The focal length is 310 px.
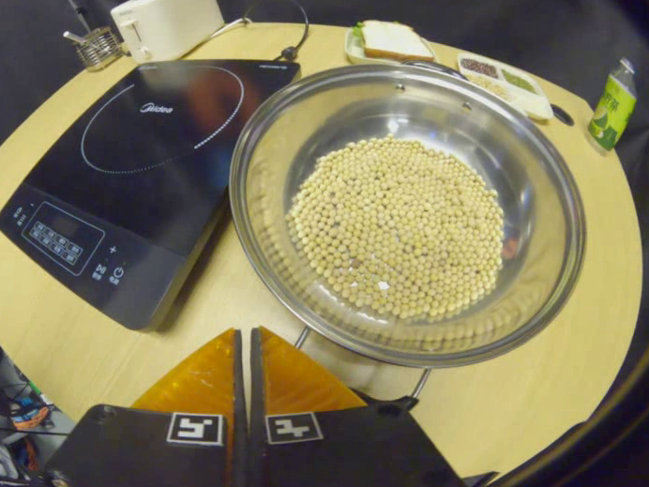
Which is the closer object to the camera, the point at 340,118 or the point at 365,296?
the point at 365,296

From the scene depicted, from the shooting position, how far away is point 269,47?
43.1cm

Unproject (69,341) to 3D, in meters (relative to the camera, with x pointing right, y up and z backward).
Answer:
(-0.213, -0.109, -0.183)

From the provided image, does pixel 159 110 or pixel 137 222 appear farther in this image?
pixel 159 110

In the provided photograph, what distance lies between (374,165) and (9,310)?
1.373 ft

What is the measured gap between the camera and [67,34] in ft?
0.910

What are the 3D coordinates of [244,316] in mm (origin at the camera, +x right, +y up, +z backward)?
(-58, -64, -217)

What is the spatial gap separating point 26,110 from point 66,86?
0.304 meters

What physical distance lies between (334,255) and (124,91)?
1.140 ft

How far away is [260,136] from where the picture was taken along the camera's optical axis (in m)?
0.219

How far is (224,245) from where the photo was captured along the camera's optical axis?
24.3cm

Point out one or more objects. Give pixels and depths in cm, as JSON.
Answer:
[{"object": "pot", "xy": [403, 213], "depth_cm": 25.1}]

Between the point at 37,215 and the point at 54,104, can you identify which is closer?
the point at 37,215

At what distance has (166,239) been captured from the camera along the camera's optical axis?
0.190 metres

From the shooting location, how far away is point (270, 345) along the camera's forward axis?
126 mm

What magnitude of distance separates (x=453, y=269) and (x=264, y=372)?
18.0cm

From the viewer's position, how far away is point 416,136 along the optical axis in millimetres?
285

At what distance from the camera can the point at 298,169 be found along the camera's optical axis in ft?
0.841
